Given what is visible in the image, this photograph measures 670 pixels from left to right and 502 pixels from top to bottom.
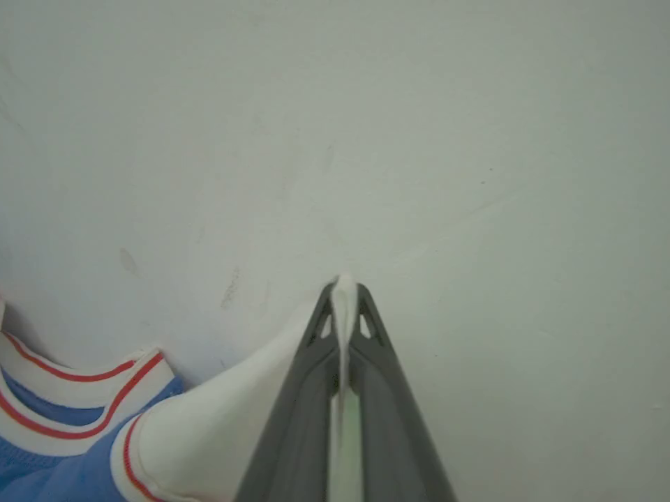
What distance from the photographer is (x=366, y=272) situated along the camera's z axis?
0.489 ft

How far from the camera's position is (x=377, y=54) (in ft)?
0.39

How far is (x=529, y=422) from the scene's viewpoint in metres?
0.16

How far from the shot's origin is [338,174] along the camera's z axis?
0.450 ft

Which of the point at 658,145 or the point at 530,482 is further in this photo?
the point at 530,482

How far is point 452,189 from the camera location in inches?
5.06

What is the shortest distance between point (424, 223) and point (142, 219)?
132mm

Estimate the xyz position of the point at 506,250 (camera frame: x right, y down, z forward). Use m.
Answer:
(0.066, 0.000, 0.131)

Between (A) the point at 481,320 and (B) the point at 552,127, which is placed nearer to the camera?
(B) the point at 552,127

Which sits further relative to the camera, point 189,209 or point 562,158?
point 189,209

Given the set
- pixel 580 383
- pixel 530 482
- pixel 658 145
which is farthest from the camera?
pixel 530 482

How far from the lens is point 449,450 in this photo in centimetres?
17.3

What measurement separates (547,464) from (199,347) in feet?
0.61

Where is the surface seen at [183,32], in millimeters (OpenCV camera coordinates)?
(-59, -85, 133)

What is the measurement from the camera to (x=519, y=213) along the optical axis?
0.412ft

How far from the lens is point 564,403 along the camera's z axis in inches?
5.83

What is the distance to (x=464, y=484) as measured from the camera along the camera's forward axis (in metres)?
0.18

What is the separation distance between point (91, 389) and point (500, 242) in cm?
23.8

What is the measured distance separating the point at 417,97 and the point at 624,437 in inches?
6.86

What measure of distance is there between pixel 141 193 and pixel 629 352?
0.22 meters

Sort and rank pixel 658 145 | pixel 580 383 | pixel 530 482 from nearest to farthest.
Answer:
pixel 658 145, pixel 580 383, pixel 530 482

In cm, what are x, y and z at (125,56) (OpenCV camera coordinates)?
(-8.6, -8.0, 14.1)

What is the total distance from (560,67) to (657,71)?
3.4 centimetres
